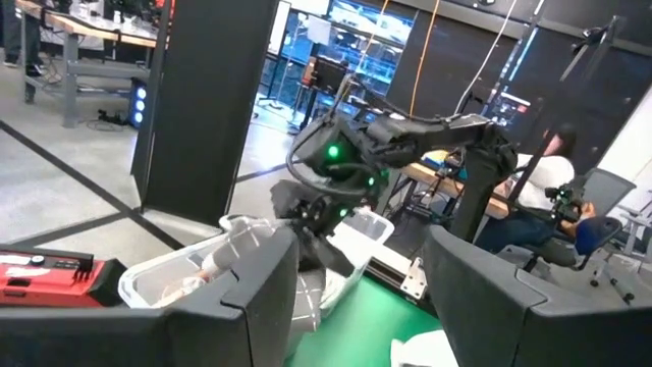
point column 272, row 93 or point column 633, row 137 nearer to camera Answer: point column 633, row 137
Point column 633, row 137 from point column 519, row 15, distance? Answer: 1.74 m
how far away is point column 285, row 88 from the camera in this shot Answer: 4.84 m
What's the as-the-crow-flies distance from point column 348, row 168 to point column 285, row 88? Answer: 4.69 m
